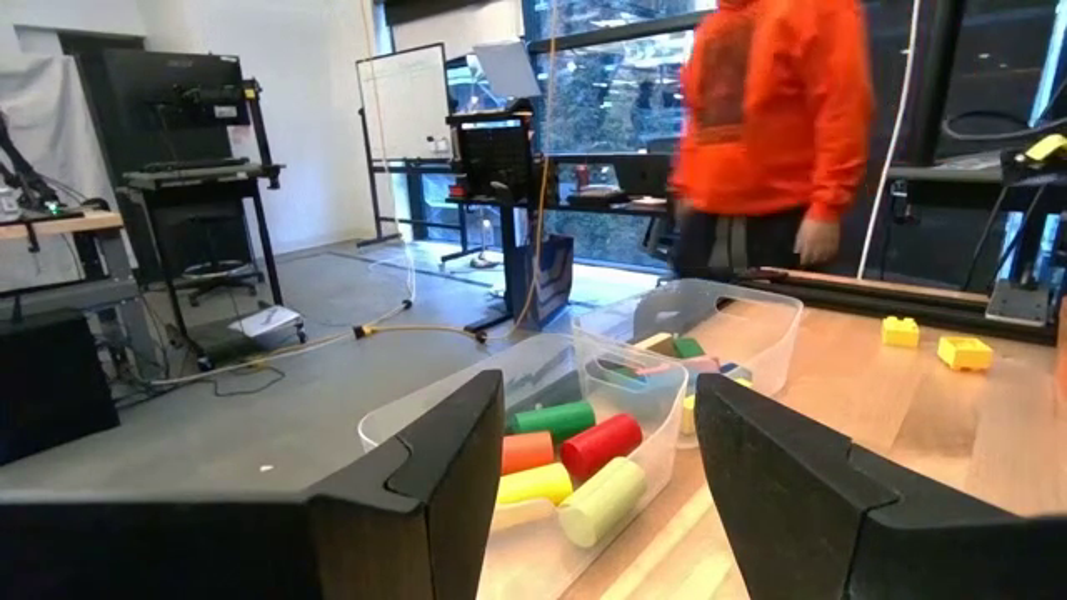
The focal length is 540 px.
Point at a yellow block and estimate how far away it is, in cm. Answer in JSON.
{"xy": [606, 499], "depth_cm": 32.9}
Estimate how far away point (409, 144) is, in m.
4.104
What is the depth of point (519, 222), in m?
3.100
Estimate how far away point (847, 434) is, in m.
0.435
